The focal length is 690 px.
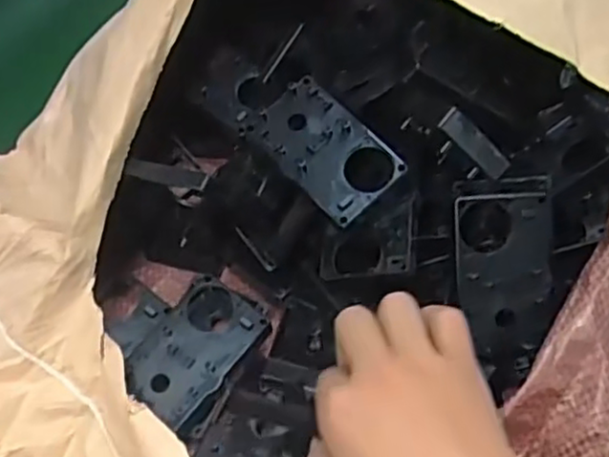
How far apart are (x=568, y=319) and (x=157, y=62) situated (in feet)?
1.025

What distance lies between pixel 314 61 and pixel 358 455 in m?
0.315

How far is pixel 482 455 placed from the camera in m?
0.315

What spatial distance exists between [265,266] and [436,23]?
8.37 inches

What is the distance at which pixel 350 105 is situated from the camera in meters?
0.475

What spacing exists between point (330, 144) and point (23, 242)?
20.8 cm

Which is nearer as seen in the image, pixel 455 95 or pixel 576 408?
pixel 576 408

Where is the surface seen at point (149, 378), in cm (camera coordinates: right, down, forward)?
(-10.0, 9.7, 45.1)

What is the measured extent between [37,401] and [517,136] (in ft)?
1.233

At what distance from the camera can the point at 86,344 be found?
432 mm

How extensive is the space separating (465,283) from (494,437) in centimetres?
11.8

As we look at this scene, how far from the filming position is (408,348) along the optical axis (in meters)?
0.359

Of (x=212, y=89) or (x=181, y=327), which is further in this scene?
(x=212, y=89)

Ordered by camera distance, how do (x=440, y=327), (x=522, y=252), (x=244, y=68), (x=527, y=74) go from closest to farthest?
(x=440, y=327)
(x=522, y=252)
(x=527, y=74)
(x=244, y=68)

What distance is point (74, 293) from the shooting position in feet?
1.442

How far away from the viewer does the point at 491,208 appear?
17.49 inches

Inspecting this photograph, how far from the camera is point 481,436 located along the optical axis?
1.063 feet

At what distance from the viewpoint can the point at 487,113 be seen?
1.530 feet

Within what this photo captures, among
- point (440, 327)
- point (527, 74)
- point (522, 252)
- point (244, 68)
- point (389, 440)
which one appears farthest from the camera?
point (244, 68)

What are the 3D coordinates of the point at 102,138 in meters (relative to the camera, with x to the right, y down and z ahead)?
(-0.131, -0.059, 0.450)

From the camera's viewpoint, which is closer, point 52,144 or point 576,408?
point 576,408

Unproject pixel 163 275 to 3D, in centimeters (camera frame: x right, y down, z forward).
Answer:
(-10.9, 3.6, 53.4)

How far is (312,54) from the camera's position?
0.540 metres
